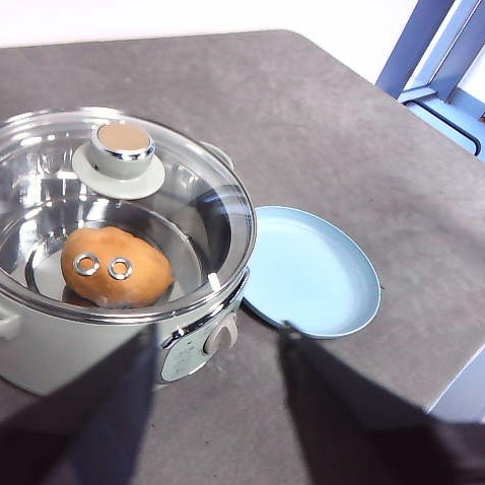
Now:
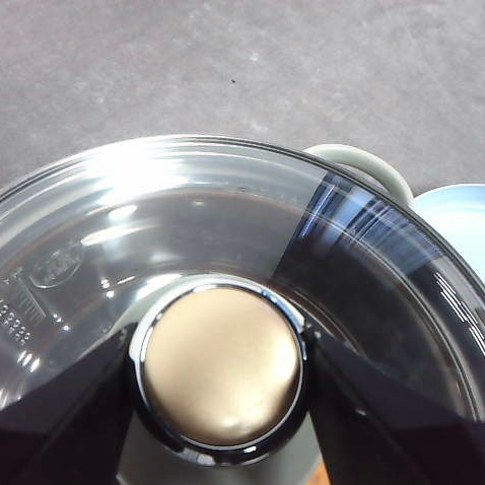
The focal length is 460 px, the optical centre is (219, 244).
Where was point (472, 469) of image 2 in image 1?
on the gripper
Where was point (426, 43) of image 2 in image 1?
[294, 146]
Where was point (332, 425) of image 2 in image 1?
on the gripper
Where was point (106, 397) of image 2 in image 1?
on the gripper
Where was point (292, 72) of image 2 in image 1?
[207, 141]
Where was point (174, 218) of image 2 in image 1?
hidden
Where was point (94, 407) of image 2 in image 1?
on the gripper
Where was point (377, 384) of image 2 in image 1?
on the gripper
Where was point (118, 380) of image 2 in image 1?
on the gripper
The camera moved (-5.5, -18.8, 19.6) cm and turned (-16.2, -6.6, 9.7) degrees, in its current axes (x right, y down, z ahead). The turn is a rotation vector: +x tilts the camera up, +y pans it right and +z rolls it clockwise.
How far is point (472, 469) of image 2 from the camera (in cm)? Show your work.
Match in image 1: it moves with the camera, so can't triangulate
Estimated depth ≈ 6.0 cm
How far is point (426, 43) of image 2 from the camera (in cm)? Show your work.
Match in image 1: (294, 146)
Lens distortion: small
With the camera's turn undone = (294, 146) rotated by (16.2, 6.6, -9.7) degrees = (329, -26)
Disparity in x = 329 - 426 = -97 px
Pixels from centre = 329 - 219 = 110 px
Depth = (focal length * move right - pixels from centre * move ahead) / disparity = (460 * (-5.5) - 110 * 19.6) / (-97) = (-2530 - 2156) / (-97) = -4686 / (-97) = 48.3 cm
